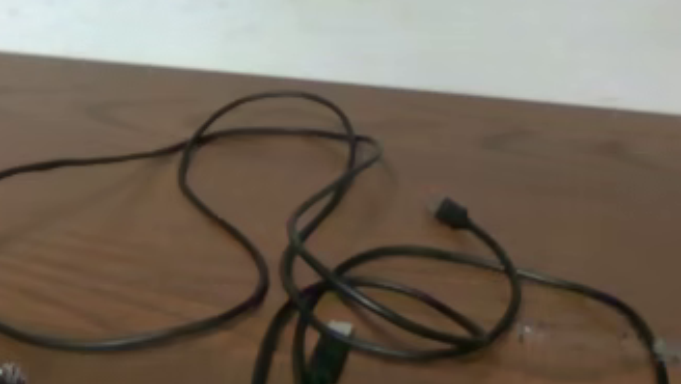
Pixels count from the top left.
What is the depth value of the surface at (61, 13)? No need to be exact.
0.64m
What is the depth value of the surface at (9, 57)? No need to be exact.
0.66m
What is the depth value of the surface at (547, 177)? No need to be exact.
0.48m
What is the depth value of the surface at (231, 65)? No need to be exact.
0.63m
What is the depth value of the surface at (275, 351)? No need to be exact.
0.33m
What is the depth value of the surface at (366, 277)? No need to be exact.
0.38m
